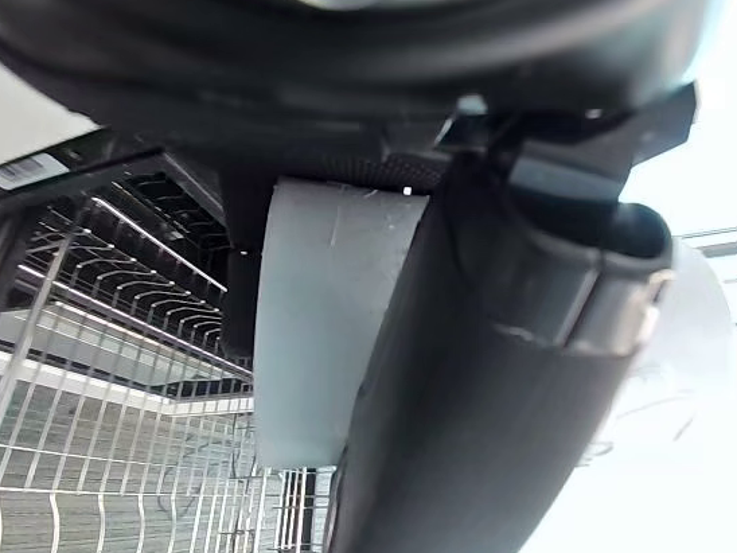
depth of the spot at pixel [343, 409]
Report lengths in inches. ~3.6 in
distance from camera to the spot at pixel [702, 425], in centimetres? ~9.8 cm
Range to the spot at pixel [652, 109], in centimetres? ~5.0 cm
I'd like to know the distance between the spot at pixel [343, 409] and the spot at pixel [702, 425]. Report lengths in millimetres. ~88 mm
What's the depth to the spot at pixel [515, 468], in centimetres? ~6.4 cm
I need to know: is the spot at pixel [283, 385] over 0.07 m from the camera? yes
